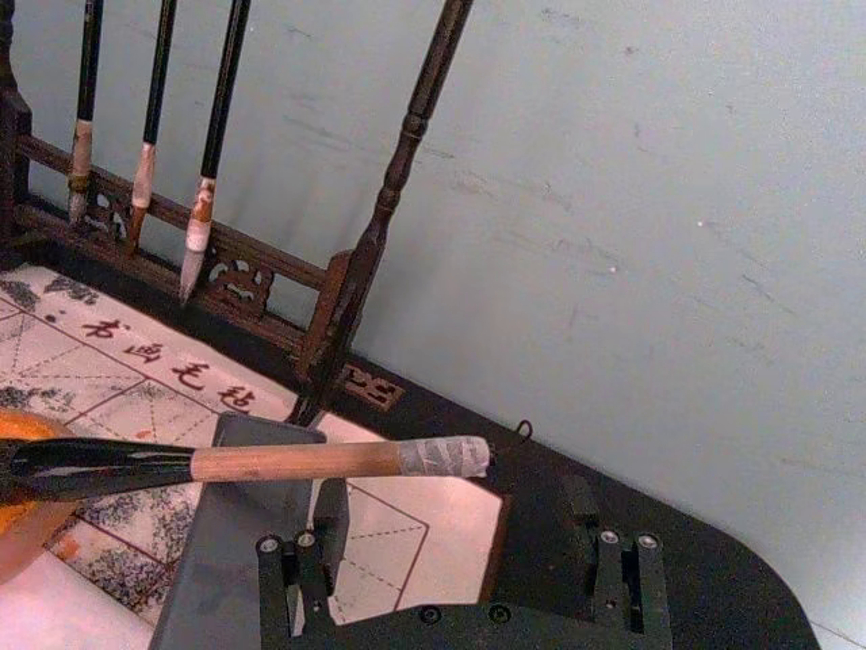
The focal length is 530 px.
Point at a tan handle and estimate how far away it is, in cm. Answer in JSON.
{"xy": [462, 454], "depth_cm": 19.5}
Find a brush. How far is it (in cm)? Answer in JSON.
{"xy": [203, 209], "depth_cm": 30.2}
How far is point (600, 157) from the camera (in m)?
0.359
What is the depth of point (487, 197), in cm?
38.9
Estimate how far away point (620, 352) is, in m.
0.402
